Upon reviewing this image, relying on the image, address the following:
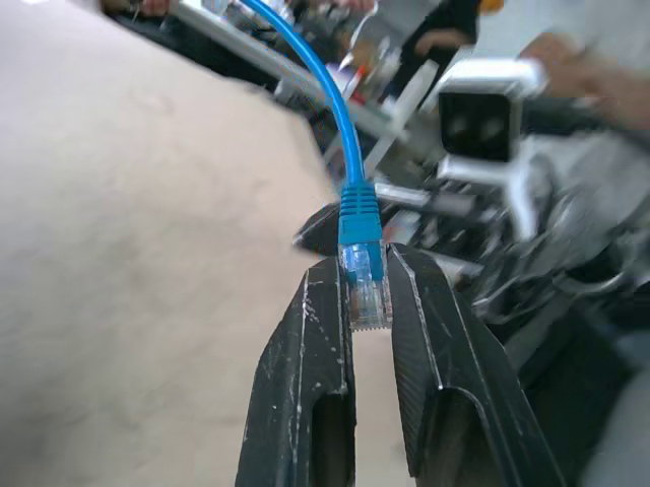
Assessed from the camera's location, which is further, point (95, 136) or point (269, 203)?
point (269, 203)

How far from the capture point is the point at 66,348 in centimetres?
16.2

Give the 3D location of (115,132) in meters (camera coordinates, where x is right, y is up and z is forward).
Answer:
(-0.158, 0.085, 0.298)

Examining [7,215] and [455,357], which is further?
[7,215]

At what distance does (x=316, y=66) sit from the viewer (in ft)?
0.451

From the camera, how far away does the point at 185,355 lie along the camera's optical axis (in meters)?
0.191

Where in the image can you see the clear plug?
[366,293]

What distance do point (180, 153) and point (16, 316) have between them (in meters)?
0.197

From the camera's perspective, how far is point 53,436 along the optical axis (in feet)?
0.449

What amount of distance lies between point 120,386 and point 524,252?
0.201 meters

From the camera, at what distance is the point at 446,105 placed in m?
0.191

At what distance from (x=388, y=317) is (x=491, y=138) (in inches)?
5.34

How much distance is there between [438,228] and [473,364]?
0.477 ft

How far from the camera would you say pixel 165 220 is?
0.255 meters

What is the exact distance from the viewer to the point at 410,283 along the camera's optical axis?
0.255 feet

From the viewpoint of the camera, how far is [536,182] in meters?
0.221

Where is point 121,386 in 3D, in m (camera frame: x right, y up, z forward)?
(-0.084, -0.058, 0.163)

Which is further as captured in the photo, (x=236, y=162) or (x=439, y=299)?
(x=236, y=162)
